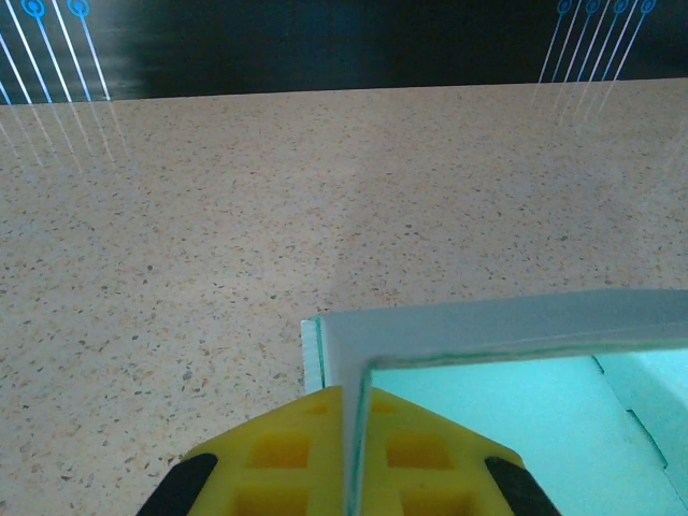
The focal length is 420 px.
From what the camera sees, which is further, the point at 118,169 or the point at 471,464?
the point at 118,169

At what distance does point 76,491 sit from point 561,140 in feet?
1.476

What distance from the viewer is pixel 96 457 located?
6.71 inches

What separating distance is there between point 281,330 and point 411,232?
4.61 inches

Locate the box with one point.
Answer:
[505,355]

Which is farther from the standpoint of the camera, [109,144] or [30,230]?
[109,144]

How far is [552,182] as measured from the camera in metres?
0.345

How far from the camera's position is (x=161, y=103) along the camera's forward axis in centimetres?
42.9

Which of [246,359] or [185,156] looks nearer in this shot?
[246,359]

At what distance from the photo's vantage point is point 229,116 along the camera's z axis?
0.411 m

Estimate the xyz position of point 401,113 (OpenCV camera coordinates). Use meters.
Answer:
(0.060, -0.150, 0.435)

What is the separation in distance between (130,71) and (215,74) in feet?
0.272

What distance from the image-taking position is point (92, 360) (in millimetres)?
204

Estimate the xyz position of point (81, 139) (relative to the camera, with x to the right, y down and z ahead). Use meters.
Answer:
(-0.233, -0.105, 0.368)

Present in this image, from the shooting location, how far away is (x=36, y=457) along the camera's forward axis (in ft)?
0.556

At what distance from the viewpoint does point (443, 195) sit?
325 millimetres

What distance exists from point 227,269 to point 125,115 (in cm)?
25.5

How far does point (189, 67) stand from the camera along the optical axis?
429 mm
